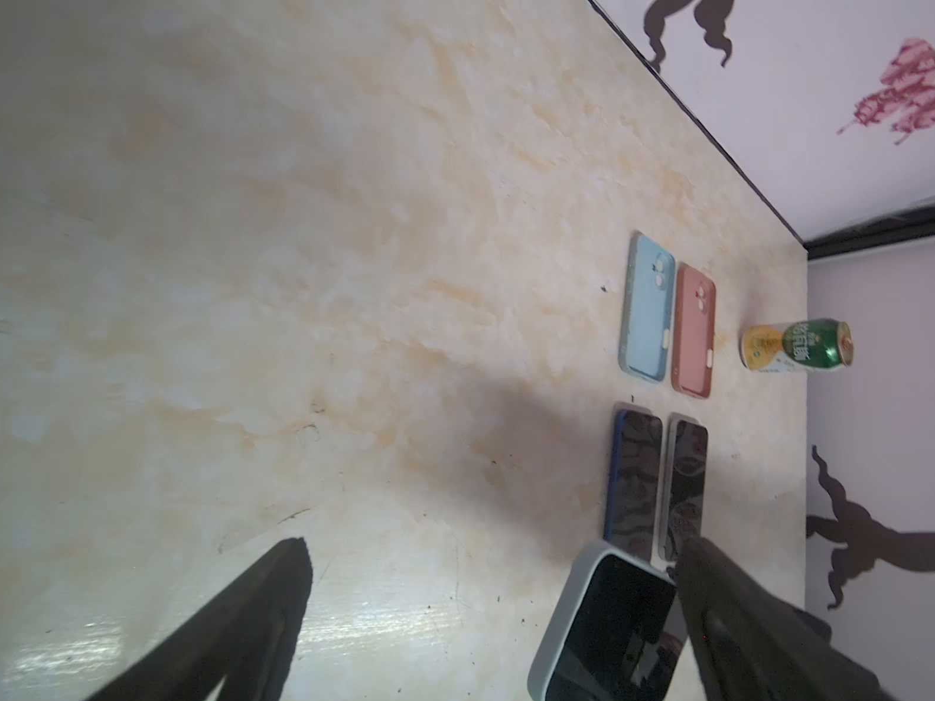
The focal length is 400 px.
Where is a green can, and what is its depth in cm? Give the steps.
Pixel: (813, 343)
Edge pixels: (796, 323), (797, 370)
Size in pixels = √((797 − 796)² + (370 − 323)²) = 47 px
Real size ≈ 6.0 cm
Depth = focal length × real size ÷ size in pixels = 400 × 6.0 ÷ 47 = 51.1 cm
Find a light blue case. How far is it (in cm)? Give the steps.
Pixel: (652, 274)
Edge pixels: (641, 377), (655, 243)
Size in pixels = √((655 − 641)² + (377 − 243)²) = 135 px
Real size ≈ 15.1 cm
Depth = focal length × real size ÷ size in pixels = 400 × 15.1 ÷ 135 = 44.7 cm
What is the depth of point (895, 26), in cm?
46.8
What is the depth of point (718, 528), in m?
0.509
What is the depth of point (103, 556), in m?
0.189
